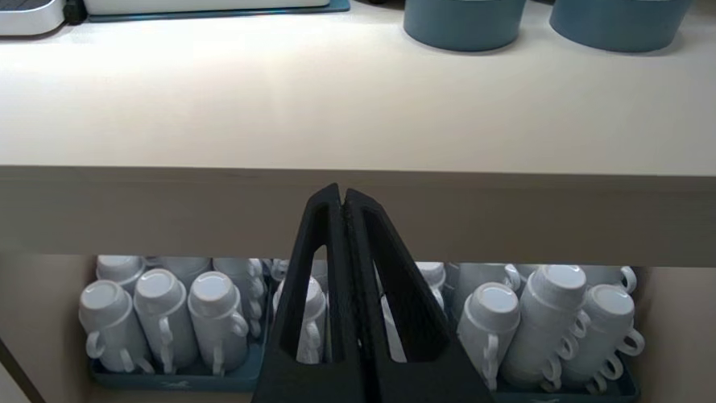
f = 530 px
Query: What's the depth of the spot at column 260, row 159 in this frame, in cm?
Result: 39 centimeters from the camera.
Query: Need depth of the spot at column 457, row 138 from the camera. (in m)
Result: Estimated at 0.42 meters.
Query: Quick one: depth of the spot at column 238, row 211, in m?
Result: Roughly 0.40 meters.
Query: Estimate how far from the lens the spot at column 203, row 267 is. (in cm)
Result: That's 76 centimeters.
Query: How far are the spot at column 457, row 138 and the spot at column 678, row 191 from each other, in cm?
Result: Roughly 16 centimeters in a straight line.
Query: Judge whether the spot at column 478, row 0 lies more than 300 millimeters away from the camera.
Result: yes
